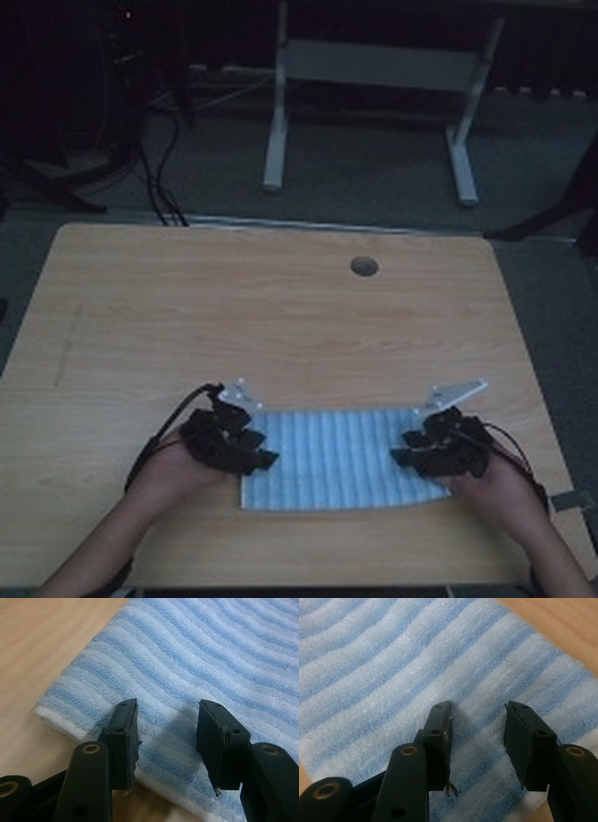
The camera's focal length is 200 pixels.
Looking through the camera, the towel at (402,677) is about 131 millimeters away.
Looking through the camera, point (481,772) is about 92 millimeters away.
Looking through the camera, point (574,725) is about 111 millimeters away.
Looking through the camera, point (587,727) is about 109 millimeters away.
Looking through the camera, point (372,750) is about 110 millimeters away.
